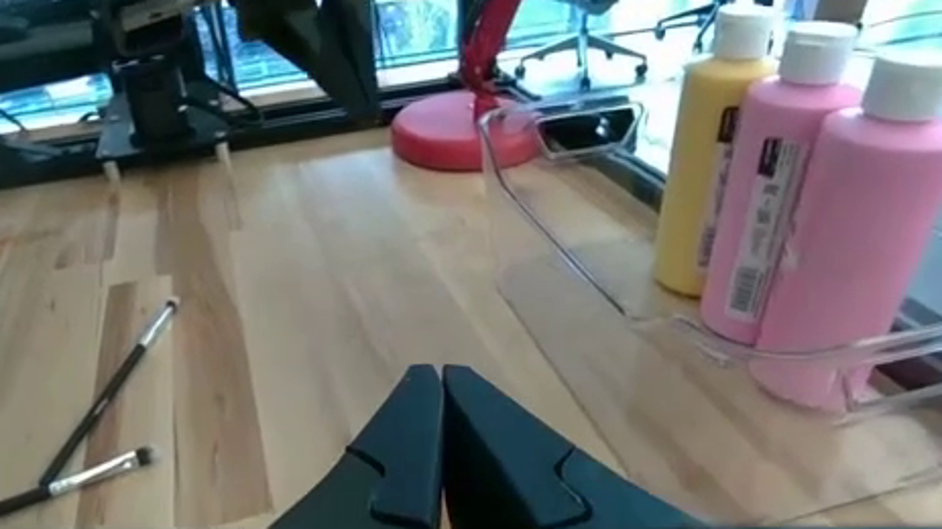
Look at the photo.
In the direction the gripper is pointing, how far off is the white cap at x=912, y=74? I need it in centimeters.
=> ~16.0 centimeters
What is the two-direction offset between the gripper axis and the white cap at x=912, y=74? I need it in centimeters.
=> Right by 18.7 centimeters, up by 4.0 centimeters
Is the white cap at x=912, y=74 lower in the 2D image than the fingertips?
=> No
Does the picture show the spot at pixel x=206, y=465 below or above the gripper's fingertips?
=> Below
